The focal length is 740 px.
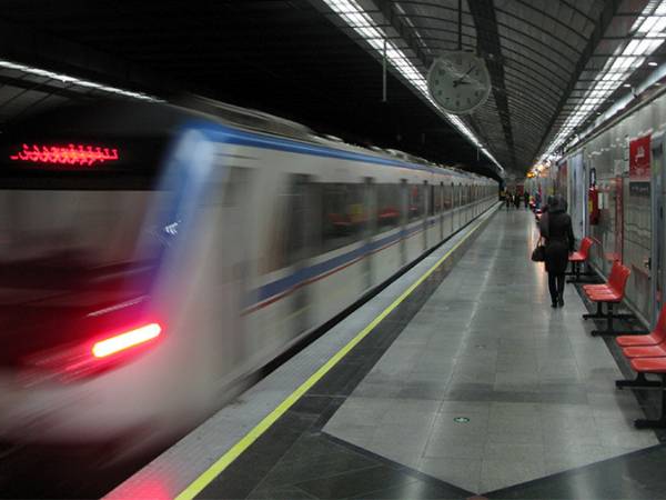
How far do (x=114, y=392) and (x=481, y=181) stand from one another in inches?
1678

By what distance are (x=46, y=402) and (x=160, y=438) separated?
95 cm

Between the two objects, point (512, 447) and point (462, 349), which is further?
point (462, 349)

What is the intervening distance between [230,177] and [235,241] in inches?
20.6

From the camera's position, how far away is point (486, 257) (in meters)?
19.4

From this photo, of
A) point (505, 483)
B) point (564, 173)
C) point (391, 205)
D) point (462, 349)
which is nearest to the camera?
point (505, 483)

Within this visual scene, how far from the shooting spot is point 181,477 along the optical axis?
15.5 ft

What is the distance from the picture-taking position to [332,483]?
4.51m

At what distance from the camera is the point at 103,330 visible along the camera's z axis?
180 inches

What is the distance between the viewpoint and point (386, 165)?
13517mm

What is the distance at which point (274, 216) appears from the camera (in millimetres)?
6987

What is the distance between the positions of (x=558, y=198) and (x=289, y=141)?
195 inches

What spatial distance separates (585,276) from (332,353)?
862 cm

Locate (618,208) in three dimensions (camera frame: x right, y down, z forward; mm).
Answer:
(4198, -612, 10831)

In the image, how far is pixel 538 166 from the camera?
60.8 m

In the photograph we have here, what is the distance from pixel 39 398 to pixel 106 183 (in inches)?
60.6

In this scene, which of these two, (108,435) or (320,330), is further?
(320,330)

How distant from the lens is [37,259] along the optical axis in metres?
5.13

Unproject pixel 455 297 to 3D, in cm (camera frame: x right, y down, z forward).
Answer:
(204, 78, 1230)

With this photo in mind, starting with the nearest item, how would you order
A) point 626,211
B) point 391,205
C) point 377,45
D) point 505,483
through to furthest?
1. point 505,483
2. point 626,211
3. point 391,205
4. point 377,45

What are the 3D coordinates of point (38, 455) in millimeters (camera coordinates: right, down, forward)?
(-1830, 1272, 4640)

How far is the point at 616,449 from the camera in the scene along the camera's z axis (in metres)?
5.04

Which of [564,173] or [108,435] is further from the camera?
[564,173]
